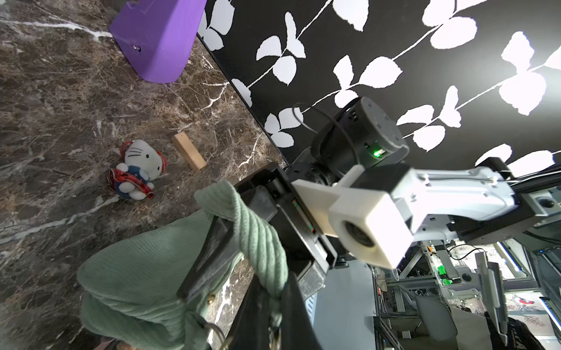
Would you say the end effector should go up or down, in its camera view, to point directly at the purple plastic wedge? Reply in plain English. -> Move up in the image.
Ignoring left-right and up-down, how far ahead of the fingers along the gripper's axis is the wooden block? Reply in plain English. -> 11.4 inches along the approach axis.
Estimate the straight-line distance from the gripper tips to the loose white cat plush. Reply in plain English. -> Something like 10.5 inches.
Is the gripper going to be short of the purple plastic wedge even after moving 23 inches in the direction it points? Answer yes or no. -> No
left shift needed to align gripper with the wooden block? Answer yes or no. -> Yes
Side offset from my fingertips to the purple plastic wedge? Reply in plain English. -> It's 7.9 inches left.
